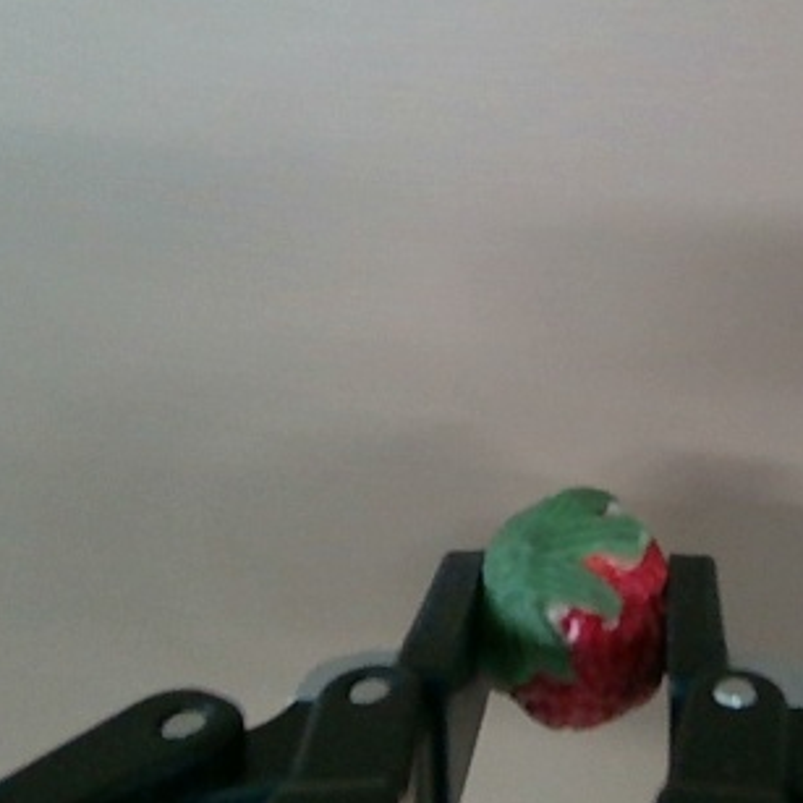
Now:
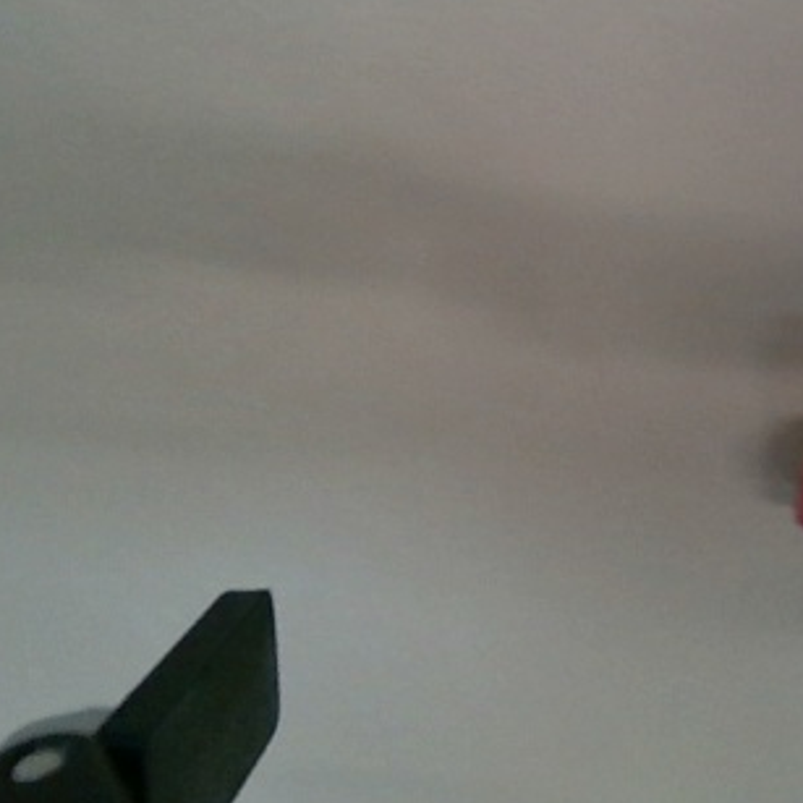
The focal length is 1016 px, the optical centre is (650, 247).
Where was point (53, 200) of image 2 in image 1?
[497, 443]
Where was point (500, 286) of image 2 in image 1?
out of view
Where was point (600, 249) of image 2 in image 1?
out of view
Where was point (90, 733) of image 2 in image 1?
on the gripper
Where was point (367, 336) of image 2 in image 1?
out of view
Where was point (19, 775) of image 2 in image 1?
on the gripper
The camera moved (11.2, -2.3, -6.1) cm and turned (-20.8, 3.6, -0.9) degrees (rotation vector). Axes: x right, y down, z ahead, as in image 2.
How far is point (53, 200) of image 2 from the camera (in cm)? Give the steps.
Match in image 1: (497, 443)
Lens distortion: small
Without the rotation = (497, 443) rotated by (20.8, -3.6, 0.9) degrees = (431, 67)
Disparity in x = 431 - 53 = 378 px
Pixels from centre = 431 - 650 = -219 px
Depth = (focal length × move right - pixels from centre × move ahead) / disparity = (1016 × 11.2 - (-219) × (-6.1)) / 378 = (11379.2 - 1335.9) / 378 = 10043.3 / 378 = 26.6 cm
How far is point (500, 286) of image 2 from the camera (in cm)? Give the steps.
Match in image 1: out of view, so can't triangulate
Depth by eye ≈ 26.9 cm
